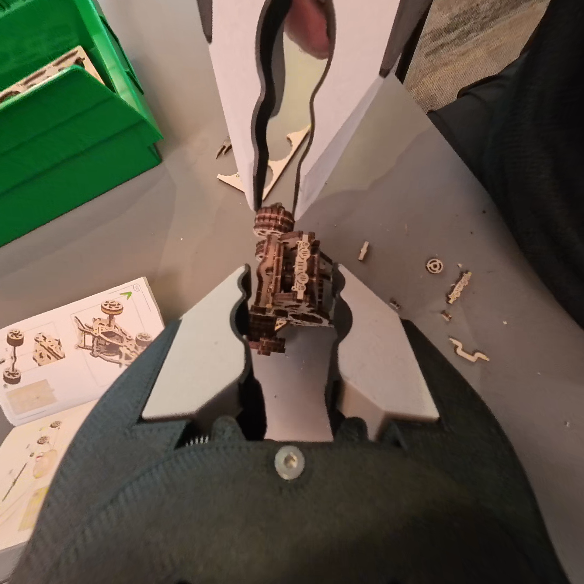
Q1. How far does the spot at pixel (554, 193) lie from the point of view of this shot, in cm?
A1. Approx. 14.6cm.

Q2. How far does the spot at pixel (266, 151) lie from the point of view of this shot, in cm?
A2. Approx. 11.6cm.

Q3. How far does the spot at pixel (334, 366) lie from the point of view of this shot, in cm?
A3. Approx. 7.4cm.

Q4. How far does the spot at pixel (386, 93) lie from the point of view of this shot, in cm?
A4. Approx. 24.8cm.

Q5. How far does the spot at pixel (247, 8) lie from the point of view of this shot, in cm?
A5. Approx. 8.7cm.

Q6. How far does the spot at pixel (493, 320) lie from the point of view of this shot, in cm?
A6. Approx. 20.3cm.

